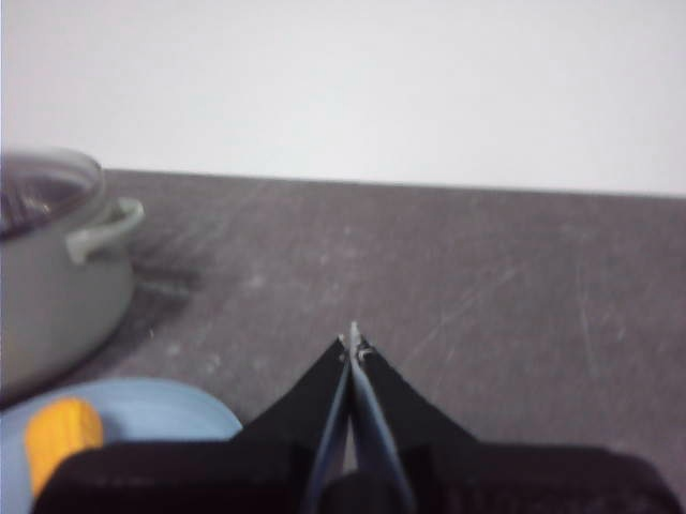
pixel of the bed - Not found
direct distance the plate at [162, 411]–the point at [610, 289] - 437 millimetres
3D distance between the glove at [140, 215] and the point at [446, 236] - Not visible
